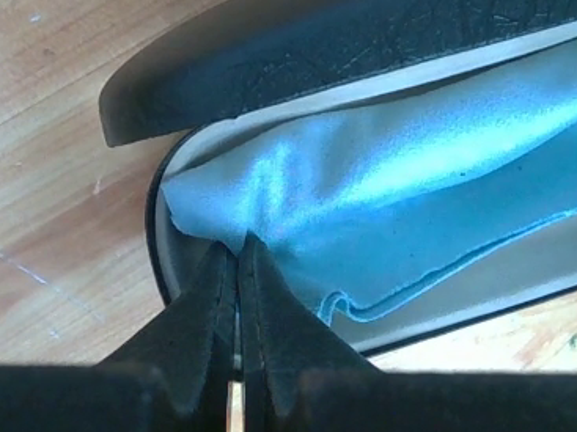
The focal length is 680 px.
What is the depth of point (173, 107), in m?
0.090
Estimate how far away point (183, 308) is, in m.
0.102
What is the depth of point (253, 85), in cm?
8.7
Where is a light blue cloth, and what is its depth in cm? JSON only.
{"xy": [382, 190], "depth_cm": 15.1}
